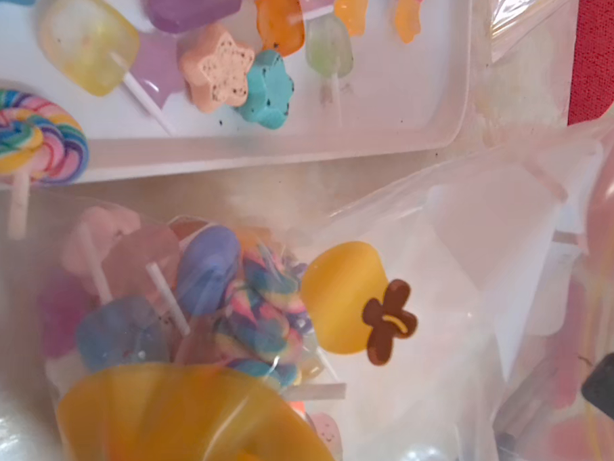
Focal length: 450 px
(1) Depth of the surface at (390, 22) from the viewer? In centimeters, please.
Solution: 24.0 cm, roughly.
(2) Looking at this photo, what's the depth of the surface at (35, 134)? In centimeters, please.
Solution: I'd estimate 9.2 cm.
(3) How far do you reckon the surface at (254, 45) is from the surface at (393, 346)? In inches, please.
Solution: 4.0 in or so.
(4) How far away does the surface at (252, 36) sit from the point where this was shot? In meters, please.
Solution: The surface at (252, 36) sits about 0.156 m away.
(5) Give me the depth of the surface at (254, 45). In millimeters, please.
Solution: It's about 157 mm away.
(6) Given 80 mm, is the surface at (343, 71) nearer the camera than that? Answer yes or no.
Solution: no
